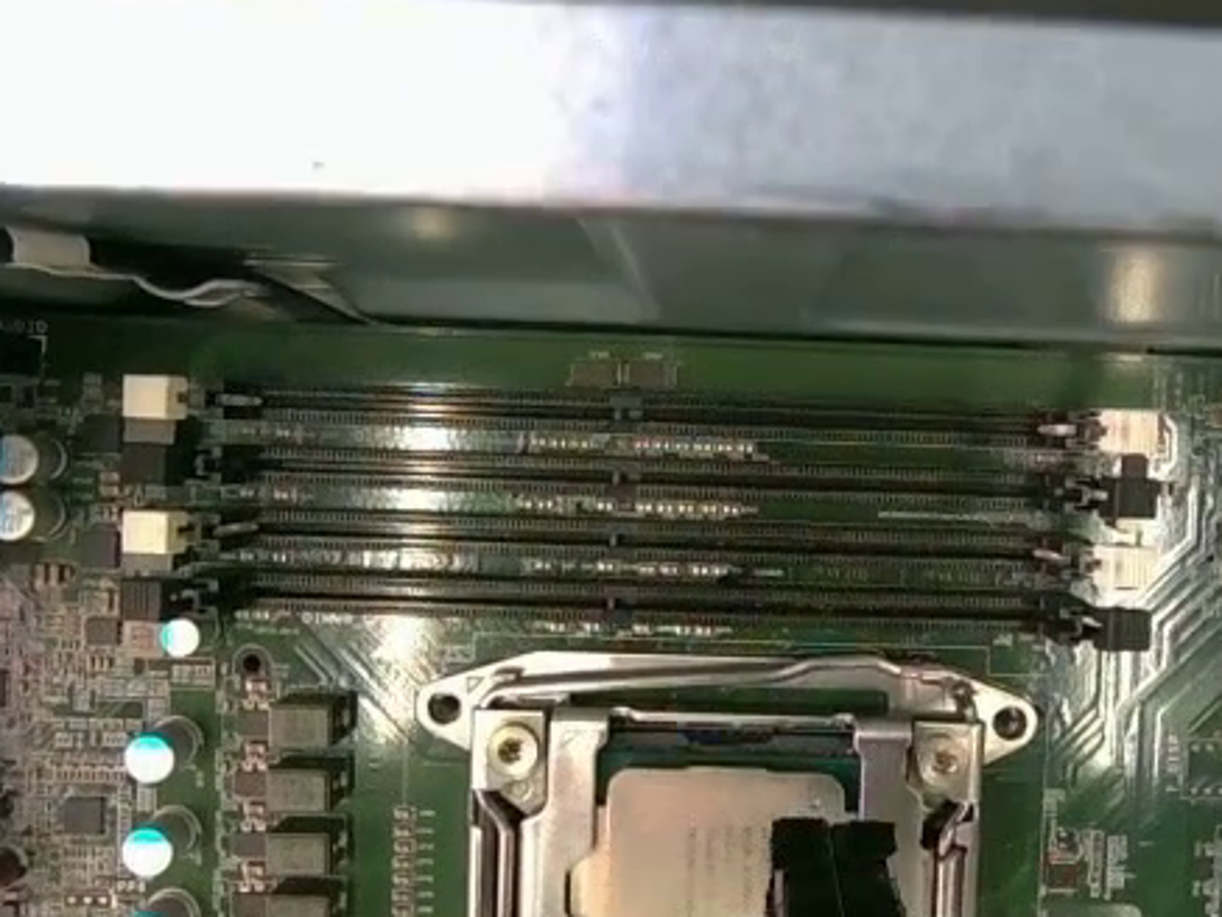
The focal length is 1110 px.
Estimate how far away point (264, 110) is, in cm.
3.5
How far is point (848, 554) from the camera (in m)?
0.183
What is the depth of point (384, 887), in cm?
18.3
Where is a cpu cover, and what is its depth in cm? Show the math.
Pixel: (711, 703)
Endpoints: (469, 818), (982, 788)
Apparent size = √((982 - 469)² + (818 - 788)²) = 514 px
True size ≈ 8.4 cm
Distance = focal length × true size / apparent size = 1110 × 8.4 / 514 = 18.1 cm
